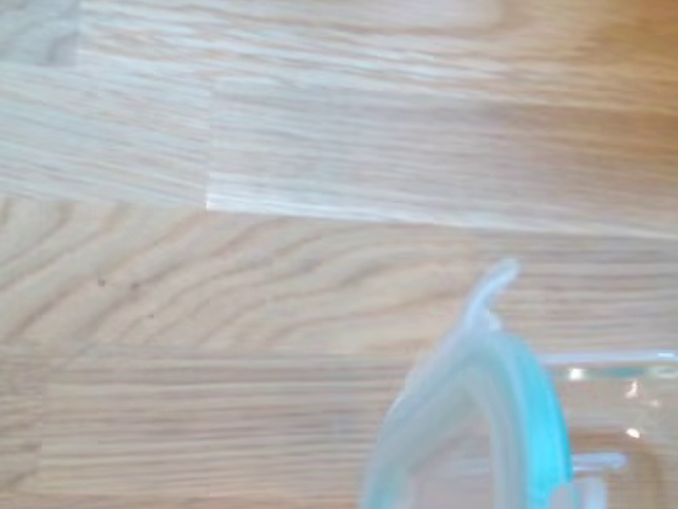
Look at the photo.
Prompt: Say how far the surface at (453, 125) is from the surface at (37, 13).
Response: 161 millimeters.

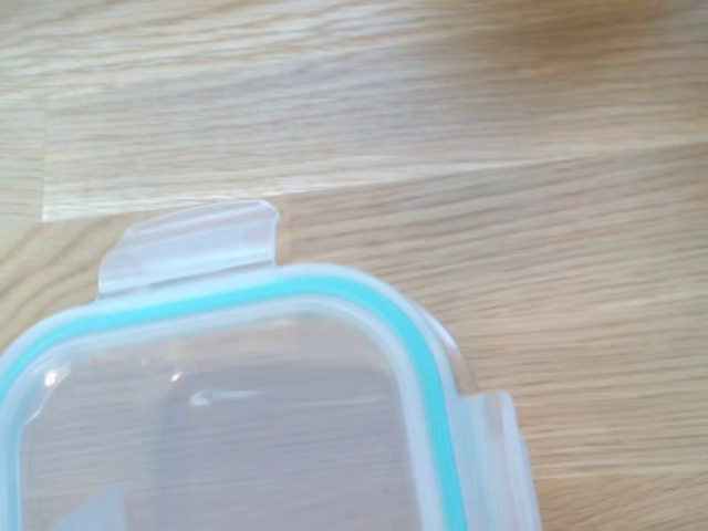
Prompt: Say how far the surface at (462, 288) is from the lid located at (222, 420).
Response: 94 millimeters.

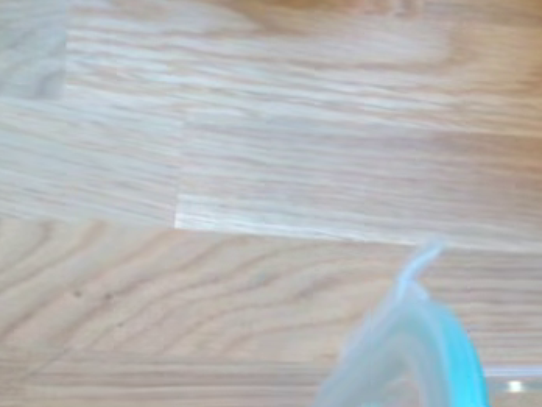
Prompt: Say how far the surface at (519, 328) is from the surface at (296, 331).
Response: 89 millimeters.

